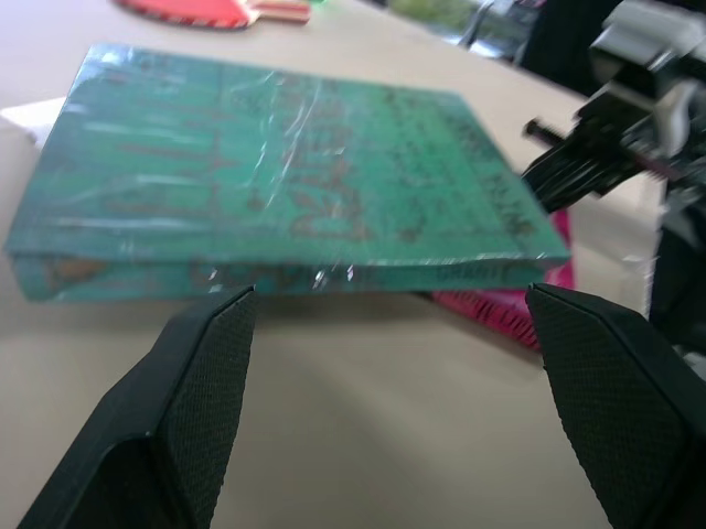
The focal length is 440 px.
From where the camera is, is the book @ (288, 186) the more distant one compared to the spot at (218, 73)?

nope

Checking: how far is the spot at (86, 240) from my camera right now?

Looking through the camera, the spot at (86, 240) is about 14.9 cm away.

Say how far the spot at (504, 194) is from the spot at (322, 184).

Measured point to point, the spot at (504, 194) and the spot at (322, 184) are 10.0 cm apart.

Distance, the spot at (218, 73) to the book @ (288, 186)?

Straight-line distance, the spot at (218, 73) to the book @ (288, 186): 10.9 cm.

